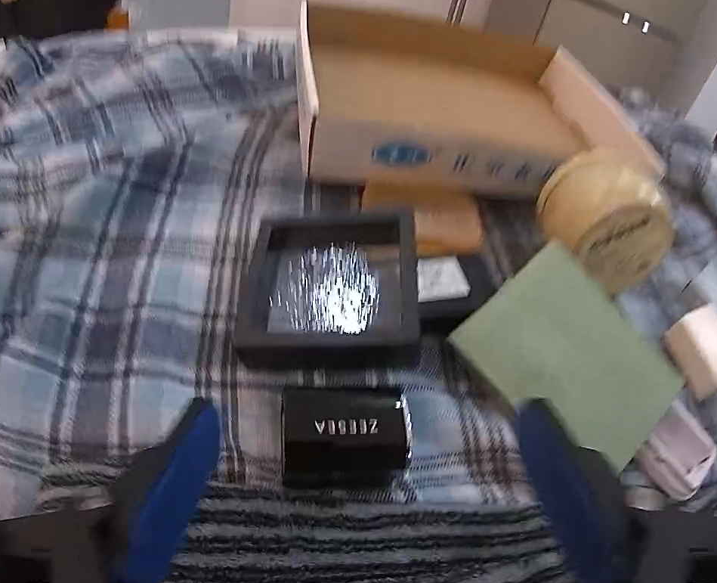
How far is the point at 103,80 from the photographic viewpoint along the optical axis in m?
0.24

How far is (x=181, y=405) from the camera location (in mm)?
160

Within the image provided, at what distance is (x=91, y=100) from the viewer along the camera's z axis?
231 millimetres

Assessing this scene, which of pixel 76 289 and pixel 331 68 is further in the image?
pixel 331 68

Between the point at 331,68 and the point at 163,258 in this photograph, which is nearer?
the point at 163,258

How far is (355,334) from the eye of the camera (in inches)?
6.32

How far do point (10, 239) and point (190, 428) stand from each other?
0.467ft

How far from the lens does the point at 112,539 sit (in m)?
0.06

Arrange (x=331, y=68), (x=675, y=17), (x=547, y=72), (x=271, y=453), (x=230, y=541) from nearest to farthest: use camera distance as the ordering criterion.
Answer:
1. (x=230, y=541)
2. (x=271, y=453)
3. (x=331, y=68)
4. (x=547, y=72)
5. (x=675, y=17)

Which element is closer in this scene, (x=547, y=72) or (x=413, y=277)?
(x=413, y=277)

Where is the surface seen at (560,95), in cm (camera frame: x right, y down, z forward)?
(18.0, -17.4, 36.0)

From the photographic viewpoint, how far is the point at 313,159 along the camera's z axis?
8.67 inches

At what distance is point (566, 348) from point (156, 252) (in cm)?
18.8

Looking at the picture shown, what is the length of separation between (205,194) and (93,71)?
14.2cm

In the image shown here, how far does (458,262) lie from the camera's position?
0.21 metres

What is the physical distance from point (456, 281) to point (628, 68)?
1422 millimetres

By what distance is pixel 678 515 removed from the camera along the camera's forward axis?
0.06m

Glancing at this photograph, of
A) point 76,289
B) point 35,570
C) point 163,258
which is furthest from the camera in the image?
point 163,258

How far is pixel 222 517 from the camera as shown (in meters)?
0.12

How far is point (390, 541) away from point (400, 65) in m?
0.34

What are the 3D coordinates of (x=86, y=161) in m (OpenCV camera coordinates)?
(-0.140, -0.066, 0.203)

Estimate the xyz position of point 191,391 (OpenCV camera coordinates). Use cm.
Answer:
(-6.3, 3.8, 16.5)

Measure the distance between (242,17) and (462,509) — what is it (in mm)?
1749
